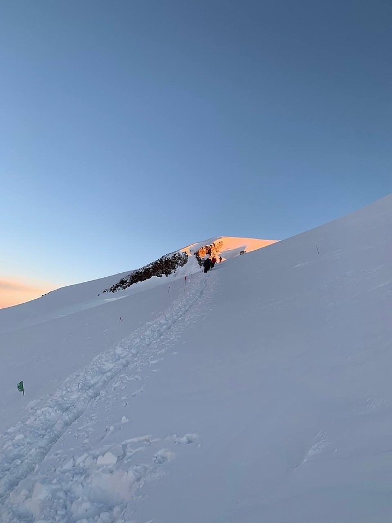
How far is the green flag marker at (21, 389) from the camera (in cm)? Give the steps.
Opposite edges: (21, 381), (23, 397)
Actual span parallel to the image plane ≈ 39.9 cm
Span in pixels = √((23 − 21)² + (397 − 381)²) = 16 px
Focal length ≈ 310 px
Distance from the camera = focal length × actual span / span in pixels = 310 × 39.9 / 16 = 773.1 cm
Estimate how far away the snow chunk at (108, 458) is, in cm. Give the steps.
Opposite edges: (97, 458), (117, 458)
Actual span parallel to the image plane ≈ 25.3 cm
Span in pixels = 117 − 97 = 20 px
Distance from the camera = focal length × actual span / span in pixels = 310 × 25.3 / 20 = 392.1 cm
